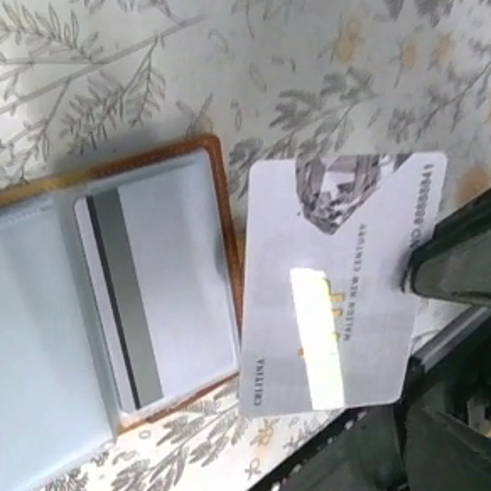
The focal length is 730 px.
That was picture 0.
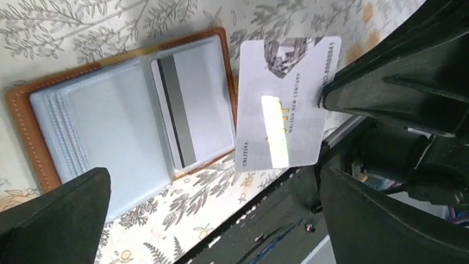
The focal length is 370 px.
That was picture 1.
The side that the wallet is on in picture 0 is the left.
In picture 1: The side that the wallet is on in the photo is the left.
